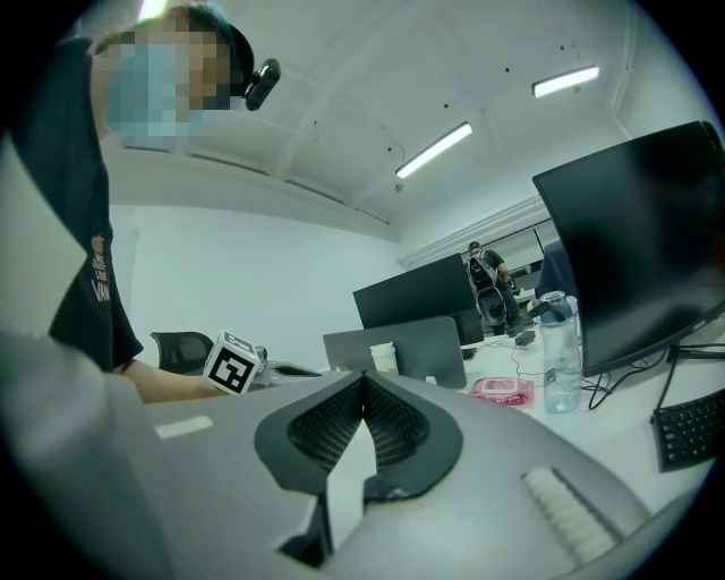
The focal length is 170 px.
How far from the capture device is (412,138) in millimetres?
2067

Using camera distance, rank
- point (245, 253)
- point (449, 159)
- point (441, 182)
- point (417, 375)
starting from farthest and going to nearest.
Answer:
point (441, 182), point (449, 159), point (245, 253), point (417, 375)

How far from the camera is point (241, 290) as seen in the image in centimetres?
156.3

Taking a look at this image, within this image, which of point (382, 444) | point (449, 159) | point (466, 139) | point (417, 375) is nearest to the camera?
point (382, 444)

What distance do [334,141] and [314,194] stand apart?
0.948 metres

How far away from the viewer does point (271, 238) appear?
1981 mm

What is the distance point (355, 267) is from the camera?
9.106ft

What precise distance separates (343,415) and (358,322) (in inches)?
93.90

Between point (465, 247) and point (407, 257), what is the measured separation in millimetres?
1186

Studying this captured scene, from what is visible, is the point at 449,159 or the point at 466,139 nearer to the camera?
the point at 466,139

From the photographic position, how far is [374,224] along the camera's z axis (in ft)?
11.993

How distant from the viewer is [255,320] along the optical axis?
156.9 centimetres

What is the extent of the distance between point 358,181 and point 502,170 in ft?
8.414

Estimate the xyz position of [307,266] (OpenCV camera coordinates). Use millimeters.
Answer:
(-765, -269, 2200)

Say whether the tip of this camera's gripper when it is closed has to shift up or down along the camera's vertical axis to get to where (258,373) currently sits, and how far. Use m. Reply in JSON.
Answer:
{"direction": "down", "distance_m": 0.075}

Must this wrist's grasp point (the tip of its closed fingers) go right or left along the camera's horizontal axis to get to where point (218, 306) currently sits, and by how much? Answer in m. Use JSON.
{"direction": "left", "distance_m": 1.422}

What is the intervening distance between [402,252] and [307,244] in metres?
2.273

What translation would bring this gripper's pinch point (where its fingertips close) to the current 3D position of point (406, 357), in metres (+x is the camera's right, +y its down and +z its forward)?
(0.158, 0.208, 0.492)

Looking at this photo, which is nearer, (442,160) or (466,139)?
(466,139)

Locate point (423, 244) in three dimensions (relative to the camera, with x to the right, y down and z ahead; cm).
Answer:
(121.7, -90.1, 343.7)

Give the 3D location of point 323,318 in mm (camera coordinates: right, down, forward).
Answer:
(-524, 401, 2093)

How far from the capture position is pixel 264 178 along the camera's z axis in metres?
2.113

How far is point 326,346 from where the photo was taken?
0.997 metres

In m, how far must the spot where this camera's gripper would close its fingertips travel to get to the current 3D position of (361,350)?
0.711

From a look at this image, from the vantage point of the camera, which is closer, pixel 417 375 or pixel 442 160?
pixel 417 375

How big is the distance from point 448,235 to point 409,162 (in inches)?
58.34

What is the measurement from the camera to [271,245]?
6.391 feet
